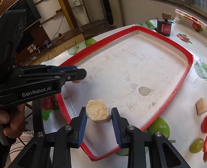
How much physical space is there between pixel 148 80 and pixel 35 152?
0.19 m

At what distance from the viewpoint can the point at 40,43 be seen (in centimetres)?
148.7

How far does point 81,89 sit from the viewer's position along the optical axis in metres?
0.18

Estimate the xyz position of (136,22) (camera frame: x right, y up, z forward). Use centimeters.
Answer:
(67.1, 122.6, 149.7)

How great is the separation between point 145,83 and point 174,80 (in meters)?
0.07

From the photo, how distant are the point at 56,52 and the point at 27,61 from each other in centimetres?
67.8

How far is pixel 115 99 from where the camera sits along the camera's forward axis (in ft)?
0.52

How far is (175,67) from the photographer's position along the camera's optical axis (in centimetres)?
16.8

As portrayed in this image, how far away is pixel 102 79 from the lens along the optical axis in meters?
0.19

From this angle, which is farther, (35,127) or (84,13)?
(84,13)

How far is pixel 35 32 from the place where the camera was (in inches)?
50.06

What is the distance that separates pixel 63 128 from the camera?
2.85 inches

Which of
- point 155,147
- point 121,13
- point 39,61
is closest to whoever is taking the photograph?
point 155,147

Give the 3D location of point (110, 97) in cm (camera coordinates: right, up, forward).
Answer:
(1.1, -2.3, 16.2)

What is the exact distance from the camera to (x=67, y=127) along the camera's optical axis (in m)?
0.07

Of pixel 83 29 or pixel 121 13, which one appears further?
pixel 121 13

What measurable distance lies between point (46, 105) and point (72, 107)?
0.06 meters
